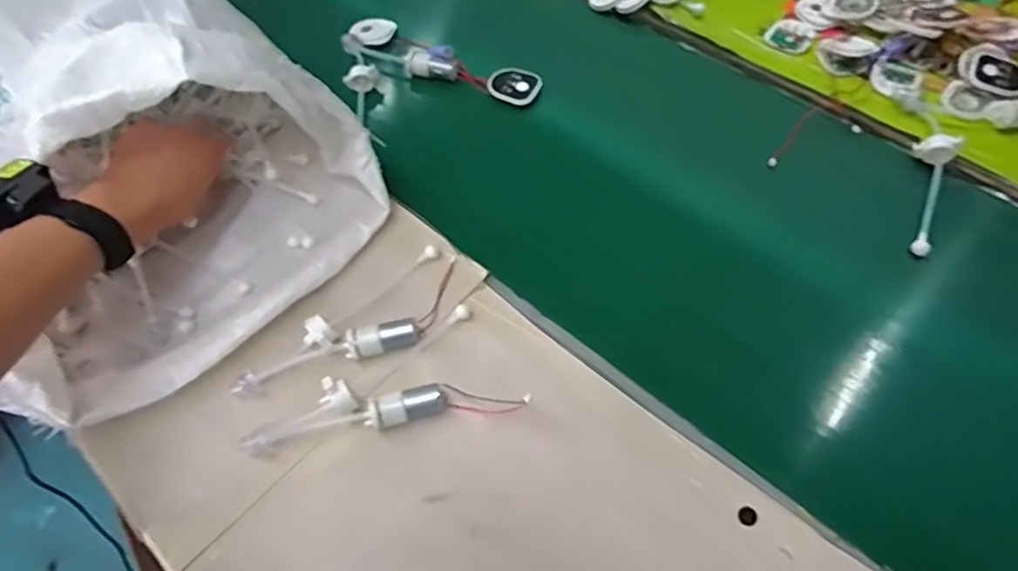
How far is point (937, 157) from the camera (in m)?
0.603
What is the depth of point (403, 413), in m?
0.500
